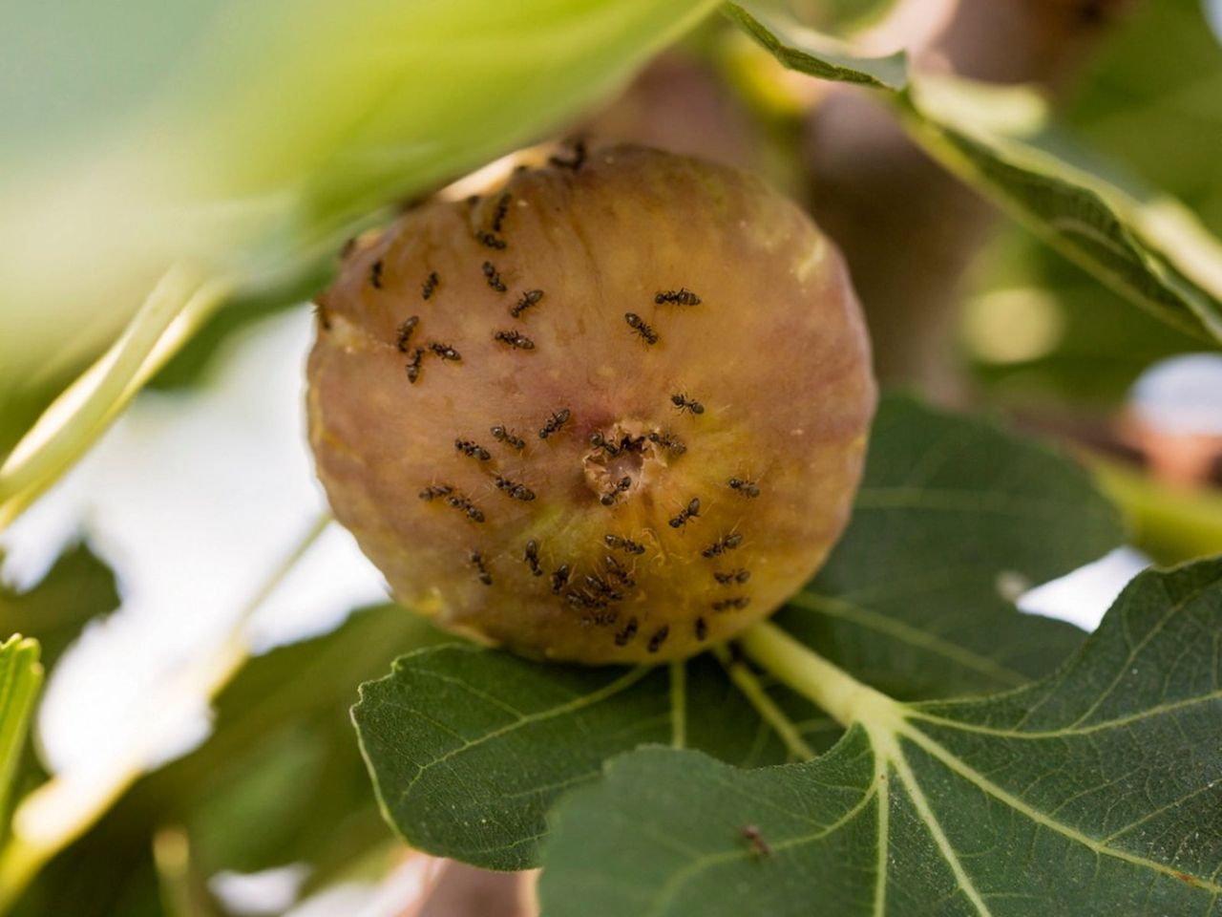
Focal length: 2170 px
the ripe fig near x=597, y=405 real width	4.5 cm
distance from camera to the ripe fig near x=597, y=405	17.0 cm
